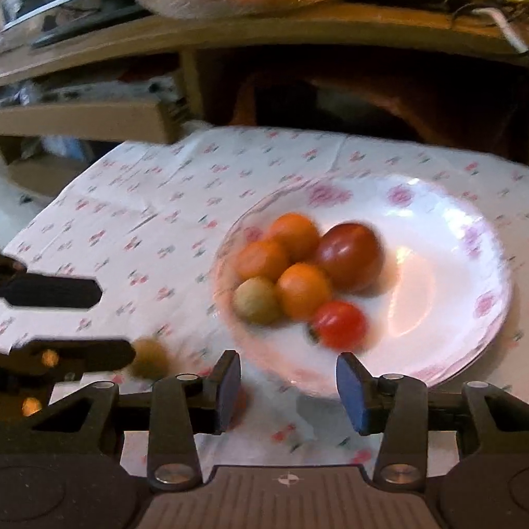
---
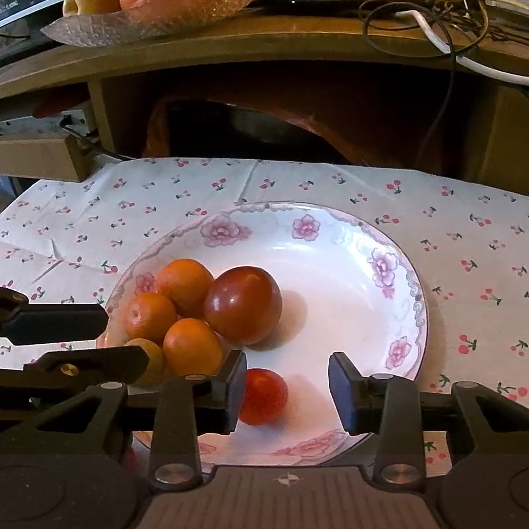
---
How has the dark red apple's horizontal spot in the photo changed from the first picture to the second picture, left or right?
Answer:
Left
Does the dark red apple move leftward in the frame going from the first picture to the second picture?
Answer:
Yes
